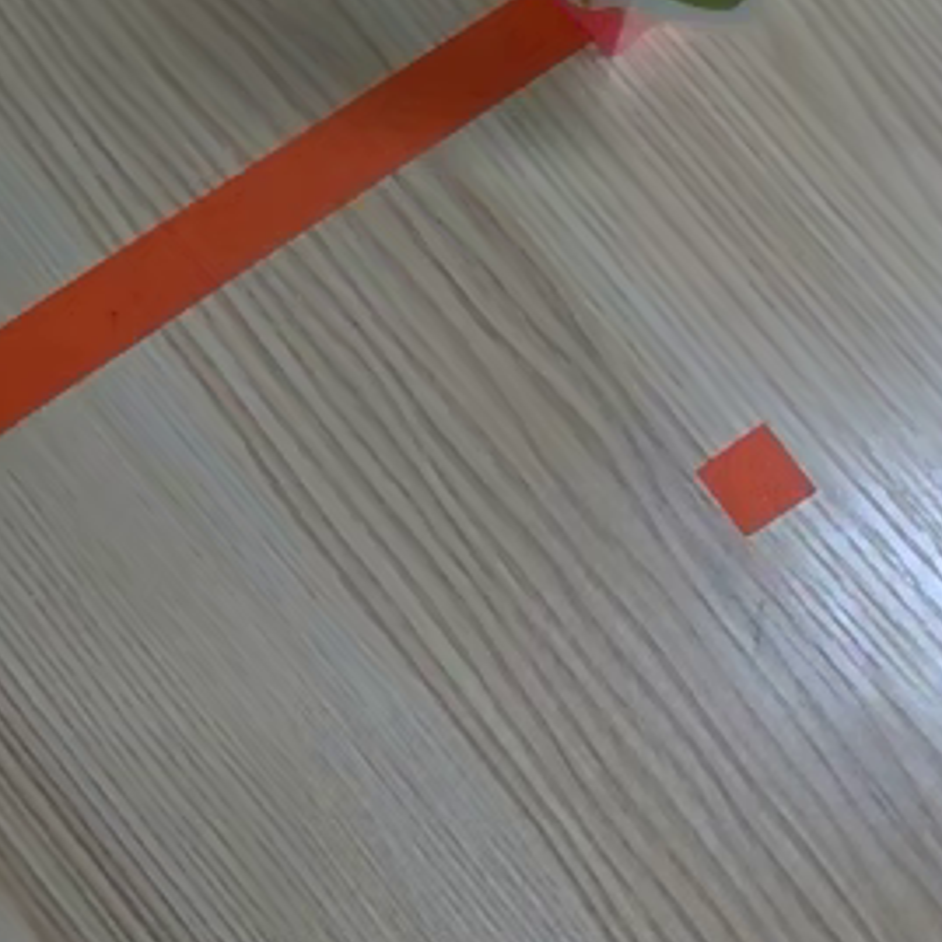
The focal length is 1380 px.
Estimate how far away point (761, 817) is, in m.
0.292
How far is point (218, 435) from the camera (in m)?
0.301
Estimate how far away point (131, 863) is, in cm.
27.7
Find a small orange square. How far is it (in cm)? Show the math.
Position in the image: (754, 478)
Opposite edges: (730, 447), (781, 514)
Size in pixels = sqrt((781 - 730)^2 + (514 - 447)^2) = 84 px
True size: about 1.9 cm
Distance = focal length * true size / size in pixels = 1380 * 1.9 / 84 = 31.2 cm
